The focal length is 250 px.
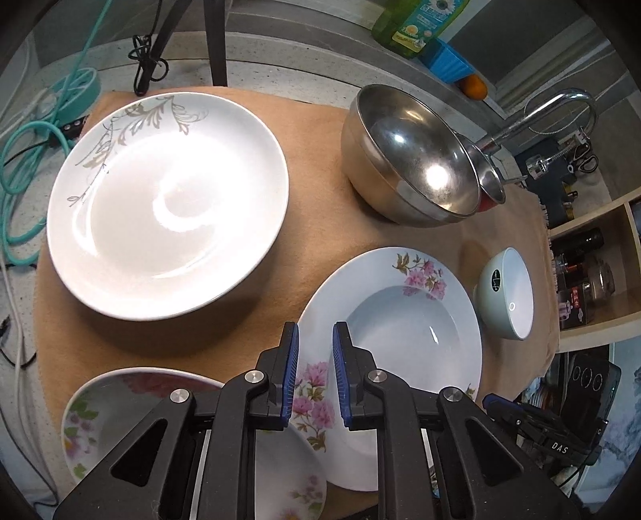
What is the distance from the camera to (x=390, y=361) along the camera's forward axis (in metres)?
0.181

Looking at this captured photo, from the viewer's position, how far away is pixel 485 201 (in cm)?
23.6

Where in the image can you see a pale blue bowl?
(508, 295)

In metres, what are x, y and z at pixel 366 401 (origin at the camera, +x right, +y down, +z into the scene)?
(0.017, 0.045, 0.072)

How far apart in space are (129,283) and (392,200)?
0.606 ft

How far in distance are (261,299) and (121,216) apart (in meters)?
0.121

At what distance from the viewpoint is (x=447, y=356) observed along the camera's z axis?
197mm

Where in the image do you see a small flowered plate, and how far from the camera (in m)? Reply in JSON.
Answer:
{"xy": [132, 416], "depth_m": 0.095}

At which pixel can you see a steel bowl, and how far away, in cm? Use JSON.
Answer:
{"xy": [409, 159], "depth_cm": 22.0}

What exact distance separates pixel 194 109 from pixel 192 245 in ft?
0.391

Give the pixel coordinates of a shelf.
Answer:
(593, 272)

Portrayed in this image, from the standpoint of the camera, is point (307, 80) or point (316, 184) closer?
point (316, 184)

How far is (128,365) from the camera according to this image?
116 mm

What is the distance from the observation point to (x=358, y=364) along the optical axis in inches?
3.50

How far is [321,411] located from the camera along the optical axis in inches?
5.31

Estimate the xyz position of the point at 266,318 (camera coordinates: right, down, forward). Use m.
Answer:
(-0.033, 0.035, 0.159)

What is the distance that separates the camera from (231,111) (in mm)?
160

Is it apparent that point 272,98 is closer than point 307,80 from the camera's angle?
Yes

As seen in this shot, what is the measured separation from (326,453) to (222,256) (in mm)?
144

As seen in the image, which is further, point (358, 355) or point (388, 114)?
point (388, 114)

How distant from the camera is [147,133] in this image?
0.146 metres
